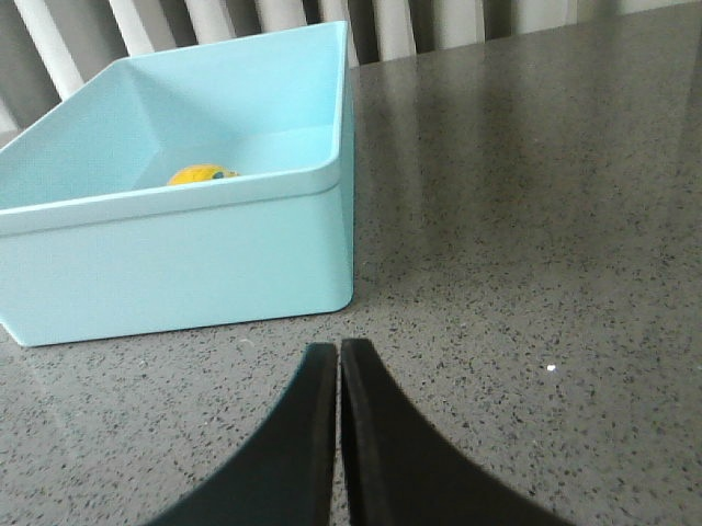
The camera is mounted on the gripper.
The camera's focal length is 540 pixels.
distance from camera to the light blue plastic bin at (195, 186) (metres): 0.268
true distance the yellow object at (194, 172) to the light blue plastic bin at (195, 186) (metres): 0.165
